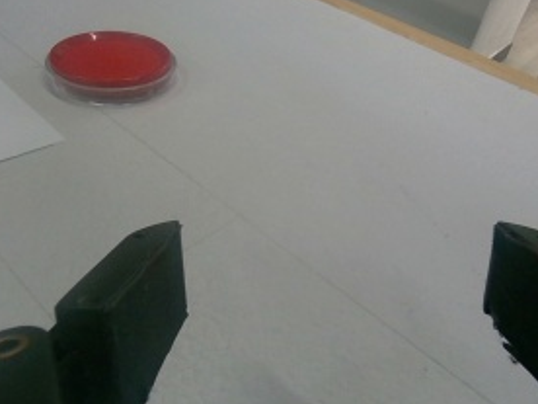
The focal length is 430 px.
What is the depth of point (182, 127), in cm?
25.6
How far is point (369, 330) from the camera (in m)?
0.174
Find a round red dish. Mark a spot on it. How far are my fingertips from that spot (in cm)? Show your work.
Where the fingertips would meet: pixel (331, 248), depth ≈ 11.2 cm
Round red dish: pixel (110, 65), depth ≈ 27.1 cm
Ahead = object depth − fingertip depth = 27.1 − 11.2 = 15.9 cm
Right of the fingertips ≈ -12.9 cm
Down from the fingertips ≈ -10.8 cm
Total distance = √(ahead² + right² + down²) = √(15.9² + (-12.9)² + (-10.8)²) = 23.1 cm
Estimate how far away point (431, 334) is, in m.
0.178
